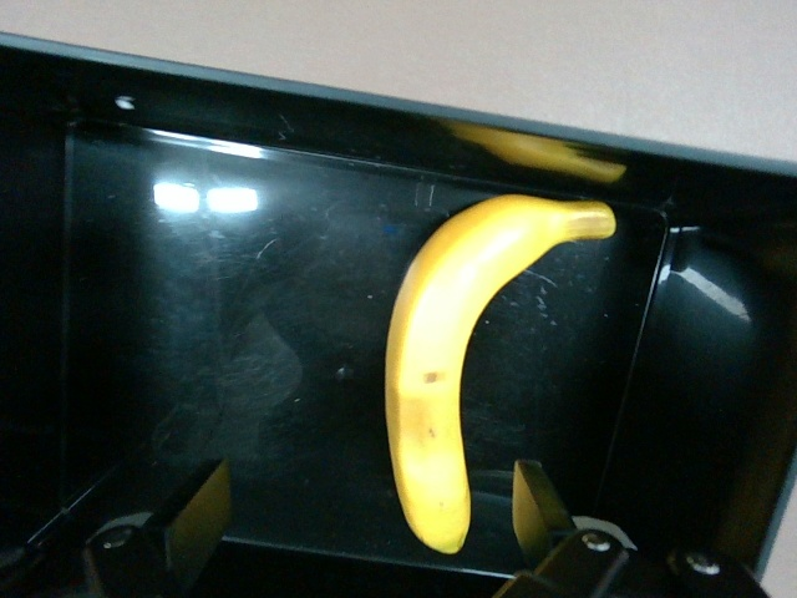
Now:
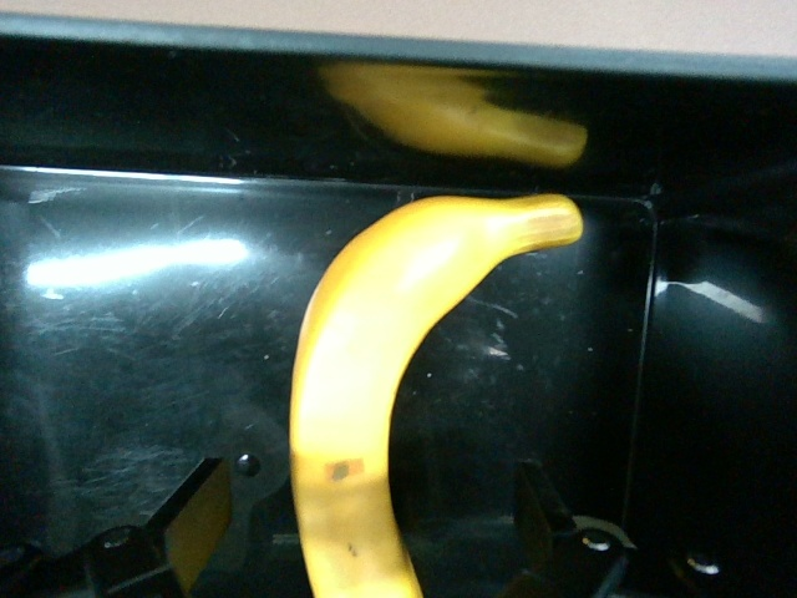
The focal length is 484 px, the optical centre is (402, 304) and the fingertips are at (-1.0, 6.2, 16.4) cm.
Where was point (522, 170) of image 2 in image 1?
[577, 181]
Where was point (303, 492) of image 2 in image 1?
[403, 388]
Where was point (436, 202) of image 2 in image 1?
[515, 199]
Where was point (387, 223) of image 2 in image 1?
[480, 211]
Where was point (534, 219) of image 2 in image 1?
[583, 218]
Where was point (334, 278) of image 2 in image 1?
[441, 246]
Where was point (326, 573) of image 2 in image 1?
[412, 447]
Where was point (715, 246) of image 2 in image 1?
[709, 251]
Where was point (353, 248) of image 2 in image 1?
[453, 225]
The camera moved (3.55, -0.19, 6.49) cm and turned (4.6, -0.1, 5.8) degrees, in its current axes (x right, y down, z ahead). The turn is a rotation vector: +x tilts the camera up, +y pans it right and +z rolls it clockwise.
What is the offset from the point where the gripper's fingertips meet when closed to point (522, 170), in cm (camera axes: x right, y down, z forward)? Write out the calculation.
Match in image 1: (577, 181)
Lens distortion: small
Without the rotation = (577, 181) rotated by (-4.6, 0.1, -5.8) degrees = (564, 205)
Disparity in x = 564 - 522 = 42 px
Pixels from centre = 564 - 402 = 162 px
Depth = (focal length * move right - pixels from centre * move ahead) / disparity = (484 * 3.55 - 162 * 6.49) / 42 = (1718.2 - 1051.38) / 42 = 666.82 / 42 = 15.9 cm
Right of the camera = (x - centre x) * depth / focal length = (522 - 402) * 15.9 / 484 = 3.9 cm
Down from the camera = (y - centre y) * depth / focal length = (170 - 304) * 15.9 / 484 = -4.4 cm
From the fingertips = (right, down, depth) - fingertips = (3.9, -4.4, 15.9) - (-1.0, 6.2, 16.4) = (4.9, -10.6, -0.5) cm
If I closed now, would that point be between the fingertips? no
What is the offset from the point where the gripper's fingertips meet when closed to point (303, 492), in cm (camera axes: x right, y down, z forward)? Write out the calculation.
Match in image 1: (403, 388)
Lens distortion: small
Without the rotation = (403, 388) rotated by (-4.6, 0.1, -5.8) degrees = (414, 428)
Disparity in x = 414 - 303 = 111 px
Pixels from centre = 414 - 402 = 12 px
Depth = (focal length * move right - pixels from centre * move ahead) / disparity = (484 * 3.55 - 12 * 6.49) / 111 = (1718.2 - 77.88) / 111 = 1640.32 / 111 = 14.8 cm
Right of the camera = (x - centre x) * depth / focal length = (303 - 402) * 14.8 / 484 = -3.0 cm
Down from the camera = (y - centre y) * depth / focal length = (492 - 304) * 14.8 / 484 = 5.7 cm
From the fingertips = (right, down, depth) - fingertips = (-3.0, 5.7, 14.8) - (-1.0, 6.2, 16.4) = (-2.0, -0.5, -1.6) cm
If I closed now, would that point be between the fingertips? maybe
